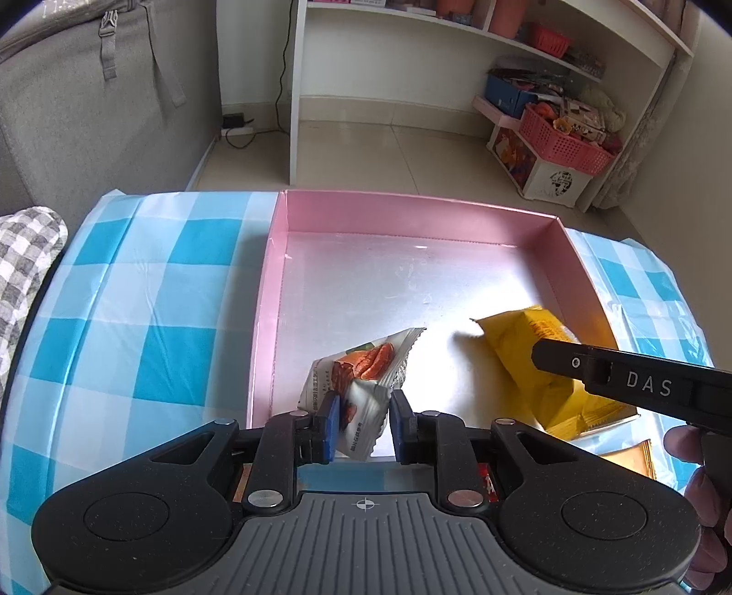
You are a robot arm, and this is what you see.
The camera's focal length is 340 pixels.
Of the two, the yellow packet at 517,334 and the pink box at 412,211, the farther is the pink box.
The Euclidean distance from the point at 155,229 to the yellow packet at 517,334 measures 12.1 in.
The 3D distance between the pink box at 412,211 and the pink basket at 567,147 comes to 32.8 in.
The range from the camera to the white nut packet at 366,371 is 5.9 in.
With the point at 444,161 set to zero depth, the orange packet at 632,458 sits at -31.9 in.
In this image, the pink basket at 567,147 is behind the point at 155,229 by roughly 20.1 in.
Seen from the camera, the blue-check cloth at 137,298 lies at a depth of 8.8 in.
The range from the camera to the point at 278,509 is 2.3 in.
